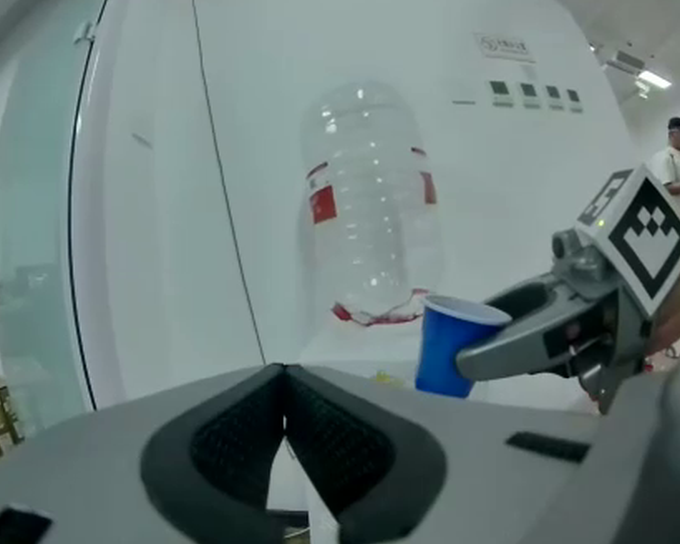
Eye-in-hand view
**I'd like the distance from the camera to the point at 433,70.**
0.655m

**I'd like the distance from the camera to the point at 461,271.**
0.696m

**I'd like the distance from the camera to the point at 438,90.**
0.660m

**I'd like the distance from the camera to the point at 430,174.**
0.429m

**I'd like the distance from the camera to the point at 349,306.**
0.480m

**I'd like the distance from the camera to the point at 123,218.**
0.472m

